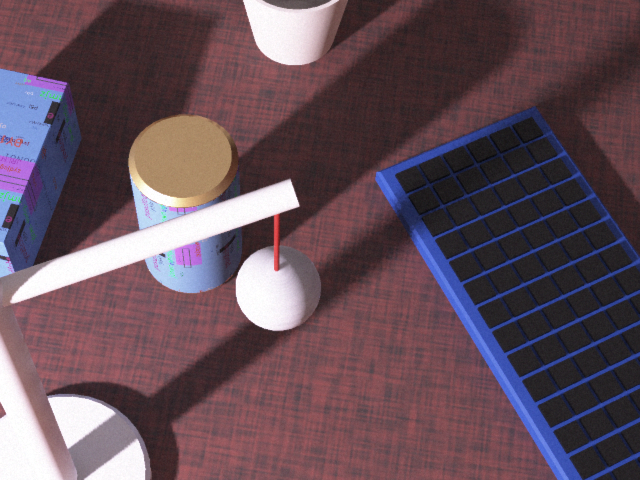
1. Who's farther from the camera here, the can near 184,183 or the ball near 278,289?
the can
2. Distance of the spot at pixel 8,447 from the lens in cm?
80.0 cm
3. is the spot at pixel 210,346 closer than 40 cm to the camera
no
4. What is the distance between the spot at pixel 8,447 and the ball near 278,289, measured point to point in cm?
26.1 cm
